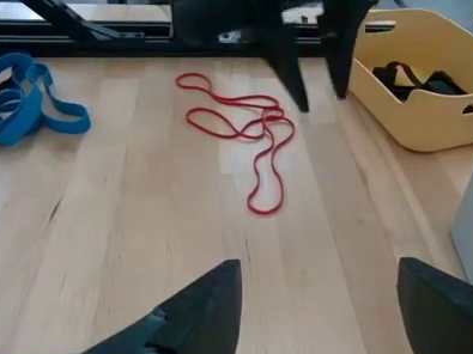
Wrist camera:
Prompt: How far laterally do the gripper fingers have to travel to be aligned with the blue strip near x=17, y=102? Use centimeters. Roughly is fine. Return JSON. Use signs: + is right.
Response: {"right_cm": -29}

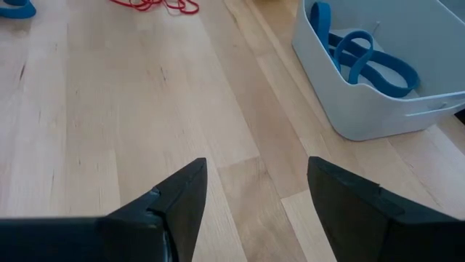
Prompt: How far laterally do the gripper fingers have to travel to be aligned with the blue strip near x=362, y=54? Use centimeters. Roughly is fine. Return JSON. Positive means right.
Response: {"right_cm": 16}

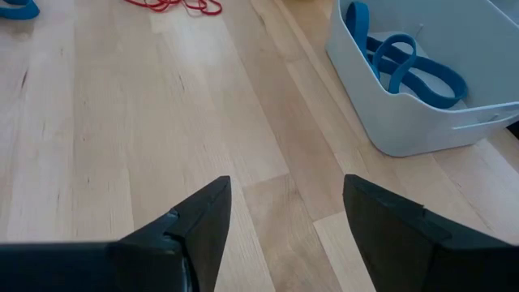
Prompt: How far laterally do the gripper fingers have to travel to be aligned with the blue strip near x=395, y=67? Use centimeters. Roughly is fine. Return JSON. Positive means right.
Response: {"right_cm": 15}

